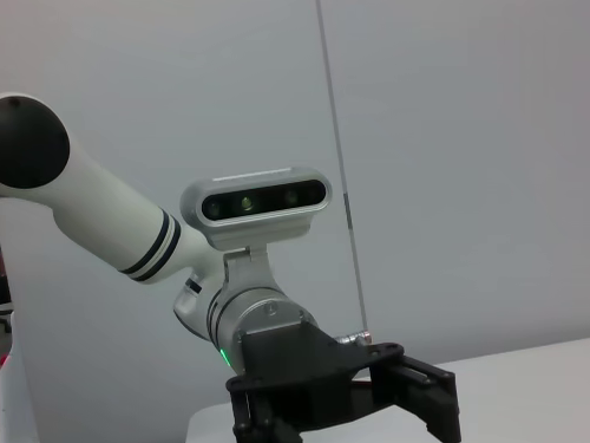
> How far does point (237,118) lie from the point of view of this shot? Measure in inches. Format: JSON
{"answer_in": 32.2}
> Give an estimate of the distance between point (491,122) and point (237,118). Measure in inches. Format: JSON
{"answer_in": 11.5}
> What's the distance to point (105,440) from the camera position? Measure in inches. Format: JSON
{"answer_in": 33.6}
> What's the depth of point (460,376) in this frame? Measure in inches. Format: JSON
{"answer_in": 31.6}
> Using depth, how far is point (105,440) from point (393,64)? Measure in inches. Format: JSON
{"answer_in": 21.9}
